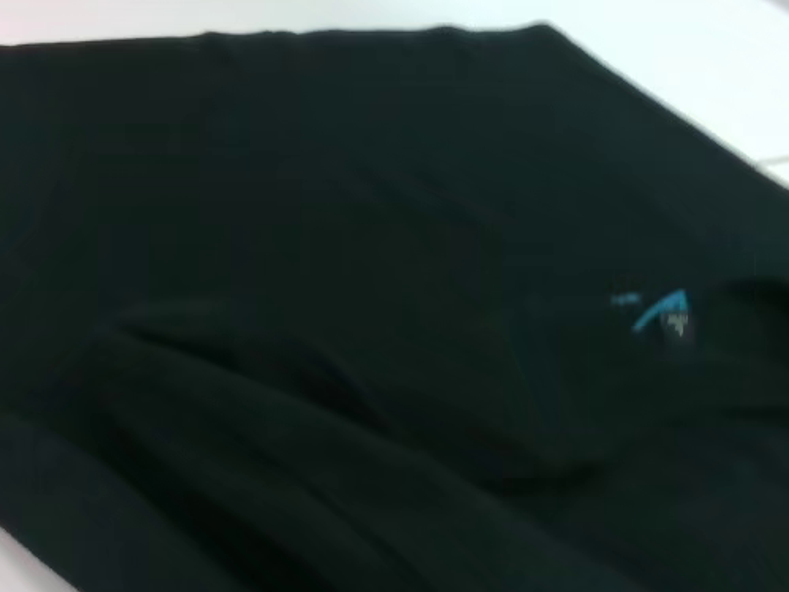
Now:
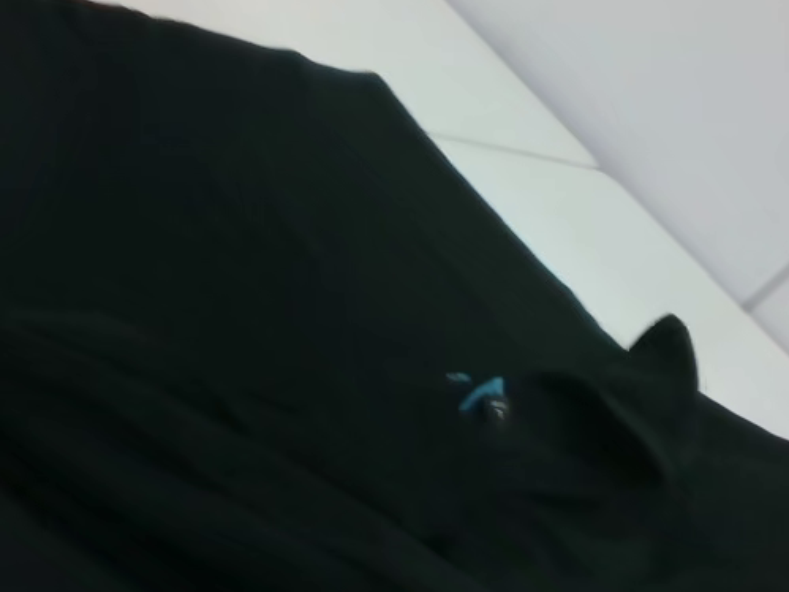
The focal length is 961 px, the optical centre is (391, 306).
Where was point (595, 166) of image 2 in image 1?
out of view
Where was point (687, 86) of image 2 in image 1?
out of view
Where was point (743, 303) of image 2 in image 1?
out of view
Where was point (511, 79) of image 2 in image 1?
out of view
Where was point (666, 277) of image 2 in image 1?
out of view
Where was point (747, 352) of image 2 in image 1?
out of view
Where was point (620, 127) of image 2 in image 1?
out of view
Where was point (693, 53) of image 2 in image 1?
out of view
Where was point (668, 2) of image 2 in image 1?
out of view
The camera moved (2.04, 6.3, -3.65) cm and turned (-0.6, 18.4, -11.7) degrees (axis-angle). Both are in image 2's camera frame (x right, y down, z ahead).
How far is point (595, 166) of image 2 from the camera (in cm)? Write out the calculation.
Same point in image 1: out of view, so can't triangulate
Depth by eye ~ 95.1 cm
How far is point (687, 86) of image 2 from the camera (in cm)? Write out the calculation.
Same point in image 1: out of view, so can't triangulate
Depth by eye ~ 93.1 cm
